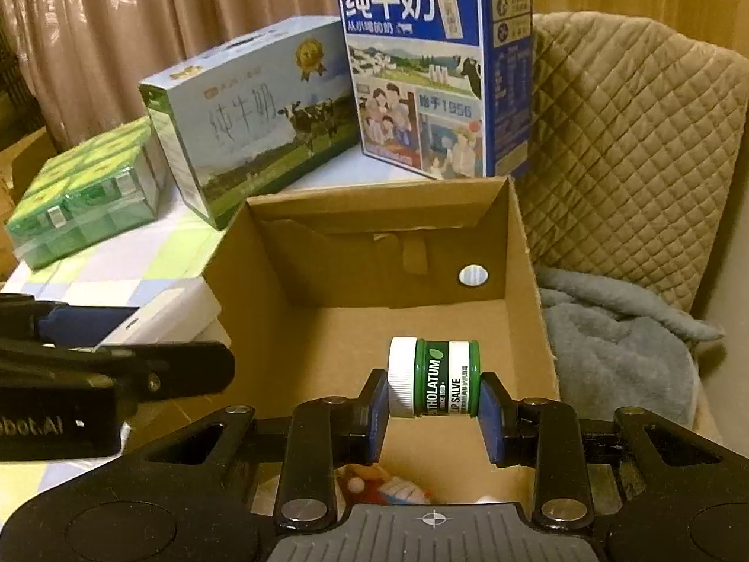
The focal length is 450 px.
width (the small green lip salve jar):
28 mm
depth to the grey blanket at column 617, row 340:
640 mm
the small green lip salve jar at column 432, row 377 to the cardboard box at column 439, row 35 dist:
399 mm
